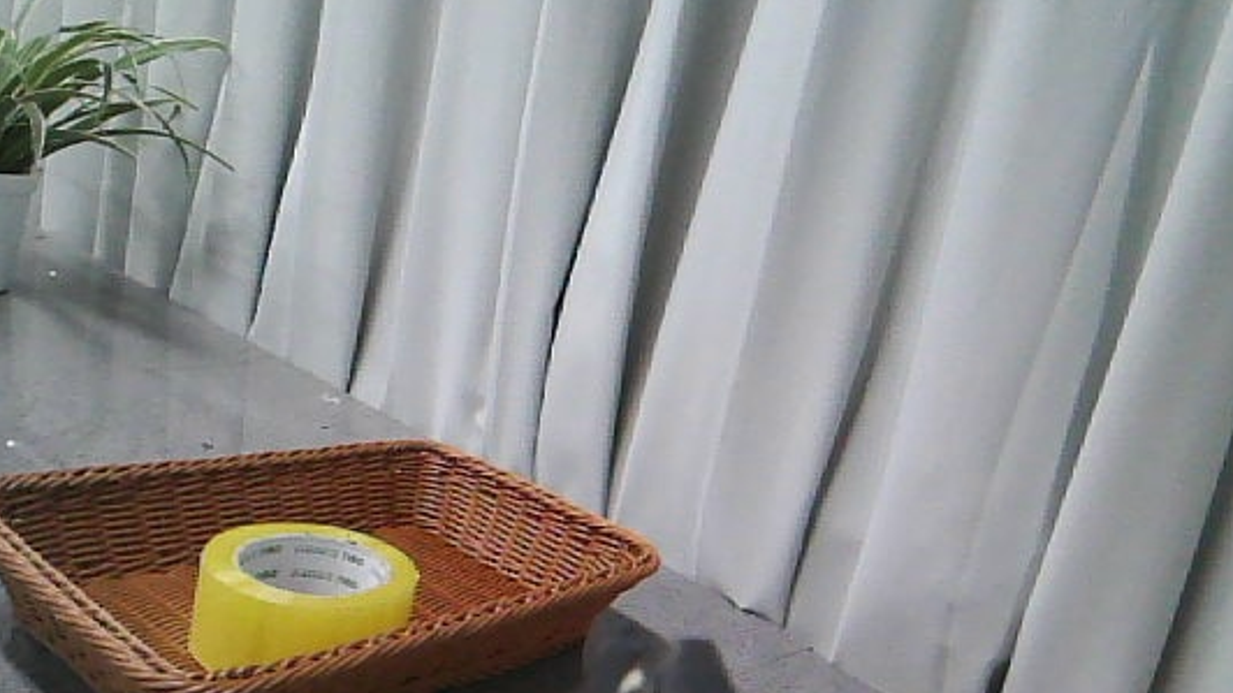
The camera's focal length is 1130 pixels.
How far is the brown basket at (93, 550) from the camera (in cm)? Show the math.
True span: about 33.4 cm
Edges: (25, 625), (655, 569)
Span in the image = sqrt((655 - 25)^2 + (625 - 569)^2) = 632 px
Depth = focal length * true span / span in the image = 1130 * 33.4 / 632 = 59.7 cm
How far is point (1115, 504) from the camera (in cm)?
65.1
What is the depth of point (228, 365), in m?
1.132
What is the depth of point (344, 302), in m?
1.124
